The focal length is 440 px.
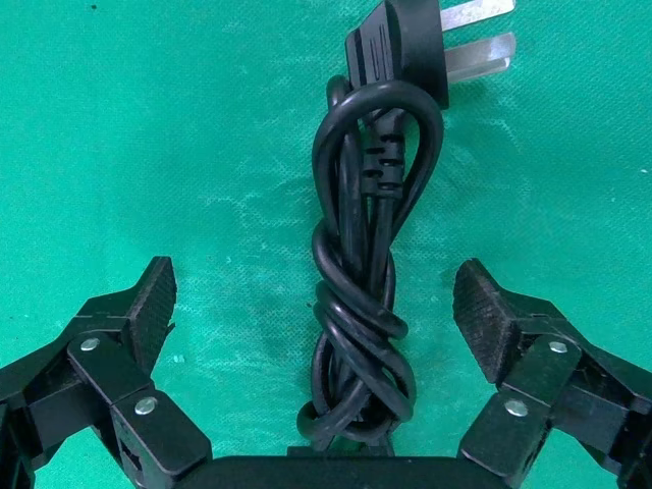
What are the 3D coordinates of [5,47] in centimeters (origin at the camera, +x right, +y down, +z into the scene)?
(-11.8, -7.3, 15.4)

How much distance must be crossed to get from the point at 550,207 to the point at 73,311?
18.7 centimetres

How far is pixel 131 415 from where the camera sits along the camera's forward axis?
0.267ft

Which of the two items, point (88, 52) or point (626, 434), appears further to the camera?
point (88, 52)

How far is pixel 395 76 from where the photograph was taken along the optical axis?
0.407ft

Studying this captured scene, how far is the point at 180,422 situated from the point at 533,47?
0.147 meters

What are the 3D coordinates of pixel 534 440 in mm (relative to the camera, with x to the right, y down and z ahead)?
(37, 35, 81)

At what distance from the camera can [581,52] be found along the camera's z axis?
144mm

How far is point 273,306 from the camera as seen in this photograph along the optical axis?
170mm

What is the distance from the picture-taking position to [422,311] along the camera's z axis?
0.550ft

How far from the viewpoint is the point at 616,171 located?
5.96 inches

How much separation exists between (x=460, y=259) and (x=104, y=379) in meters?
0.121

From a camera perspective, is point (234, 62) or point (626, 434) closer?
point (626, 434)

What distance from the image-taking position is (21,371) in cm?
9.4

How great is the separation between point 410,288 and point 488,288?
0.033 m

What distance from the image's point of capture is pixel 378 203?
0.137 meters

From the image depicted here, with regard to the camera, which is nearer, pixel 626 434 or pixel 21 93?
pixel 626 434

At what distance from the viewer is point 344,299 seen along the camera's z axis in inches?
5.44

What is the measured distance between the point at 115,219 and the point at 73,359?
82 millimetres

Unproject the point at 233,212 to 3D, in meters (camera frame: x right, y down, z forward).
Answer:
(-0.034, -0.012, 0.162)

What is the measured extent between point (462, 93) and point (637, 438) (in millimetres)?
106
